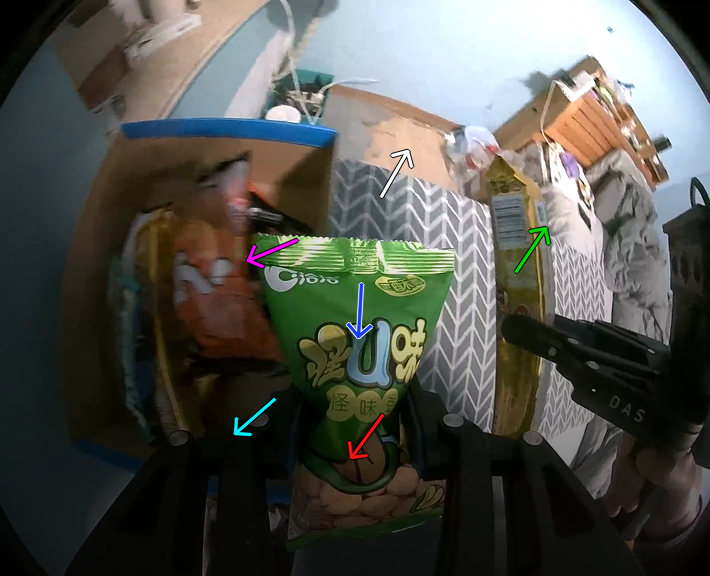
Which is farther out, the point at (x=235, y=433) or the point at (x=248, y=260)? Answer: The point at (x=248, y=260)
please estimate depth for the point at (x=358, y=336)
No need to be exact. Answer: 8 cm
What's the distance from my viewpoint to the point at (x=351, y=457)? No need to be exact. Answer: 8 cm
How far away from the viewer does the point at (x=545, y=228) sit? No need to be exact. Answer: 14 cm
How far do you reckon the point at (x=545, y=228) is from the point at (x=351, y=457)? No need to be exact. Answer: 17 cm
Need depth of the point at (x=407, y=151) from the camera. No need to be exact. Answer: 119 cm
